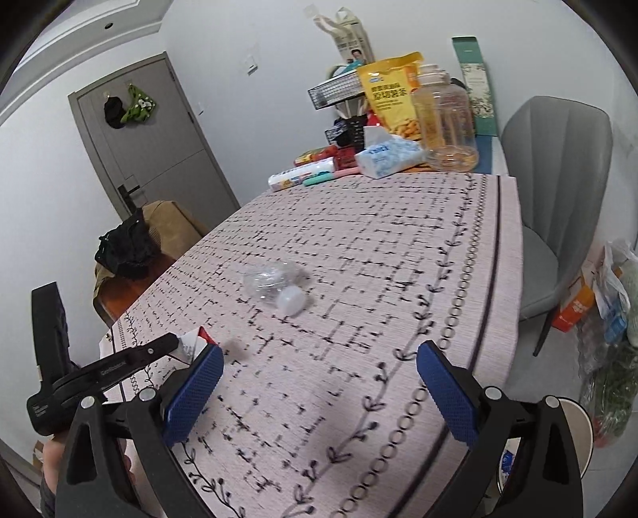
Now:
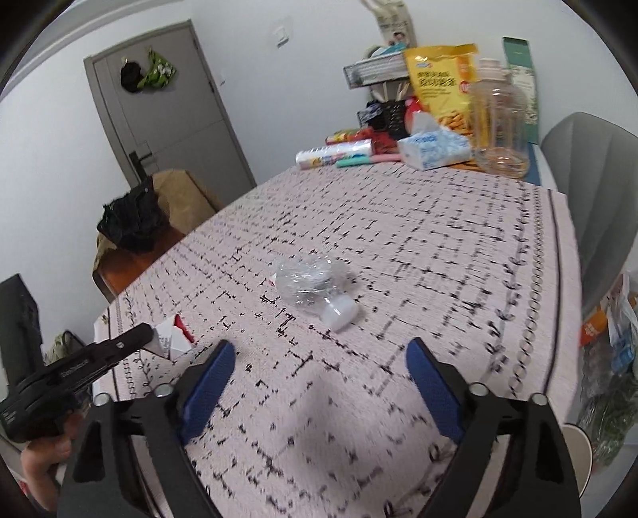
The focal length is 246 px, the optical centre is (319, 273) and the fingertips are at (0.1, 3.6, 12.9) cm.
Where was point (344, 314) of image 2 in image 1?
[293, 300]
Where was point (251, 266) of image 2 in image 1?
[230, 277]
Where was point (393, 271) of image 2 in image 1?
[339, 266]
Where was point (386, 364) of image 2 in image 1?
[328, 336]
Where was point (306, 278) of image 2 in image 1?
[265, 276]
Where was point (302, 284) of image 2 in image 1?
[262, 281]
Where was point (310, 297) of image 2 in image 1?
[270, 291]
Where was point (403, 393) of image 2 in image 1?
[341, 357]
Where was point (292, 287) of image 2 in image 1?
[254, 284]
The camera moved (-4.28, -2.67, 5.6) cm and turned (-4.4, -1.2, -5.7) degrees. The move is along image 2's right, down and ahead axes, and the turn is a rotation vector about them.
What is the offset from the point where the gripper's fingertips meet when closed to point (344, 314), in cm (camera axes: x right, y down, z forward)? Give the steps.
Match in image 1: (293, 300)
Lens distortion: small
With the camera's turn undone = (293, 300) rotated by (4.4, 1.2, 5.7) degrees = (297, 279)
Parallax in x = 297 − 344 = -47 px
Pixels from centre = 297 − 319 = -22 px
Depth = (focal length × move right − pixels from centre × move ahead) ÷ parallax = (246 × (-4.28) − (-22) × 5.6) ÷ (-47) = (-1052.88 − (-123.2)) ÷ (-47) = -929.68 ÷ (-47) = 19.8 cm
Right of the camera = (x − centre x) × depth ÷ focal length = (344 − 319) × 19.8 ÷ 246 = 2.0 cm
Down from the camera = (y − centre y) × depth ÷ focal length = (314 − 273) × 19.8 ÷ 246 = 3.3 cm
Offset = (right, down, depth) − fingertips = (2.0, 3.3, 19.8) − (0.1, 3.6, 12.9) = (1.9, -0.3, 6.9) cm
Between the fingers? no
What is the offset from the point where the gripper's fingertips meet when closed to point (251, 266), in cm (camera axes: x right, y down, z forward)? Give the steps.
Match in image 1: (230, 277)
Lens distortion: small
With the camera's turn undone = (230, 277) rotated by (4.4, 1.2, 5.7) degrees = (236, 250)
Parallax in y = 250 − 266 = -16 px
Pixels from centre = 250 − 273 = -23 px
Depth = (focal length × move down − pixels from centre × move ahead) ÷ parallax = (246 × (-2.67) − (-23) × 5.6) ÷ (-16) = (-656.82 − (-128.8)) ÷ (-16) = -528.02 ÷ (-16) = 33.0 cm
Right of the camera ≈ -9.4 cm
Down from the camera ≈ -1.0 cm
Offset = (right, down, depth) − fingertips = (-9.4, -1.0, 33.0) − (0.1, 3.6, 12.9) = (-9.5, -4.6, 20.1) cm
Between the fingers? no
